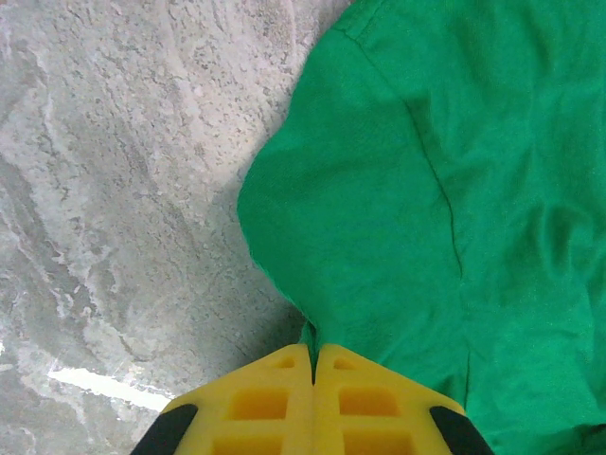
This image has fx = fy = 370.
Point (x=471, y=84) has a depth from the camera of 162 mm.
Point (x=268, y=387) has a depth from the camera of 71 mm.
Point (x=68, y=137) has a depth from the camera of 106 mm.
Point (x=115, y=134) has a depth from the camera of 112 mm.
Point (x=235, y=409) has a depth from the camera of 68 mm.
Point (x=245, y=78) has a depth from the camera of 127 mm.
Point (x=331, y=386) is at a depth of 70 mm.
